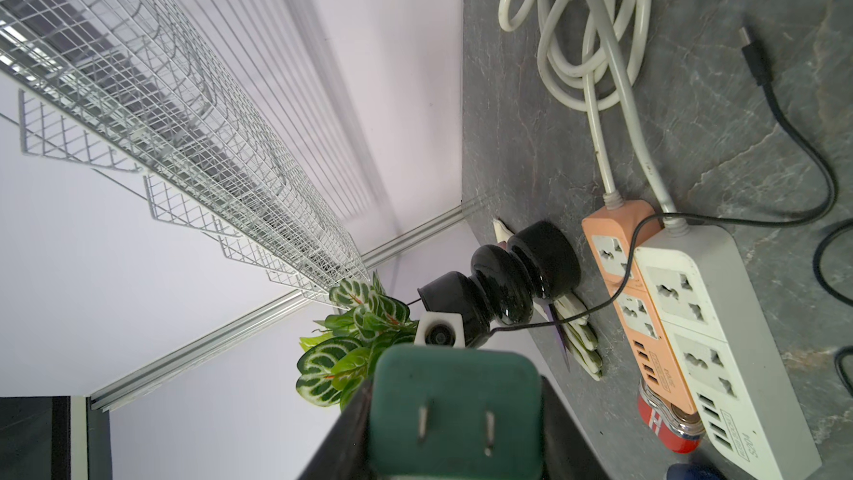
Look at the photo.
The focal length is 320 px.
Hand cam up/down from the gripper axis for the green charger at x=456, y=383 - Up.
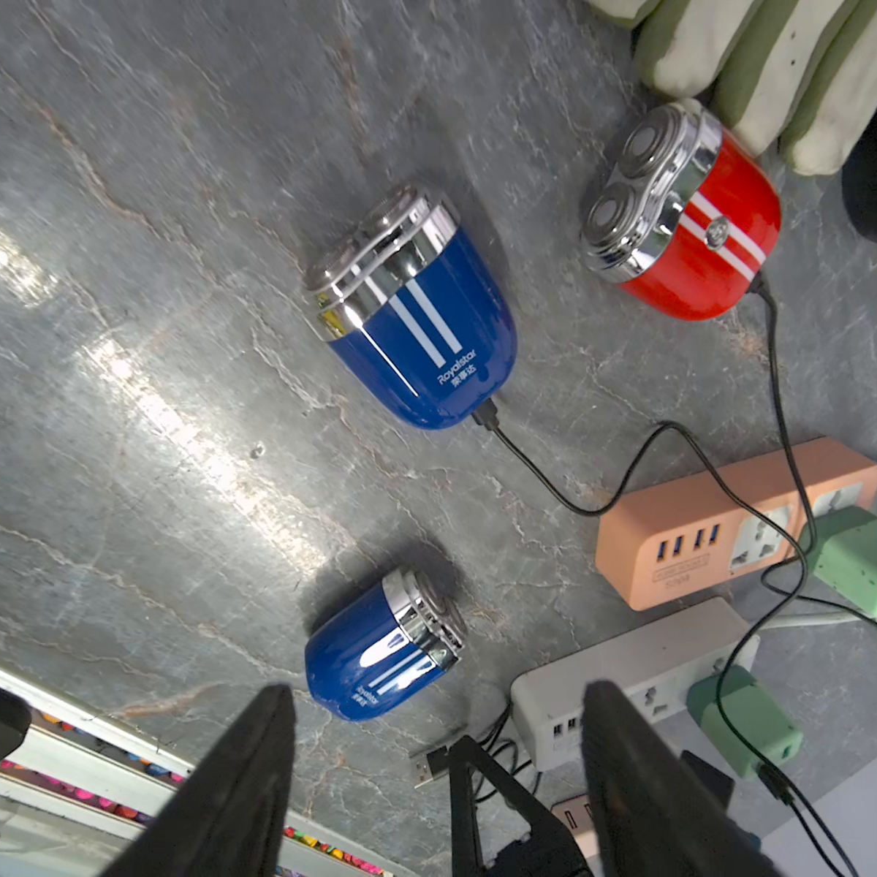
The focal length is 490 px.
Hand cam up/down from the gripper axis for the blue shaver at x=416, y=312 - Up.
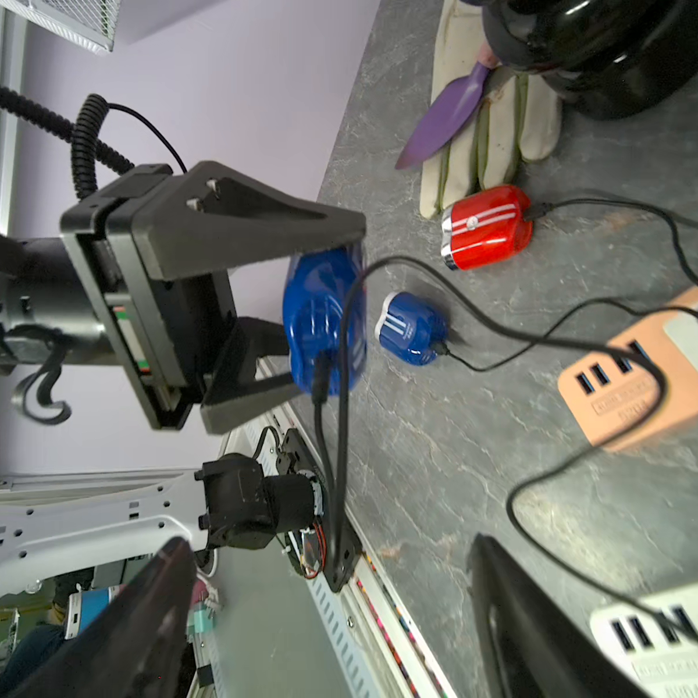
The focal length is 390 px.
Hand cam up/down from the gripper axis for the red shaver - Up.
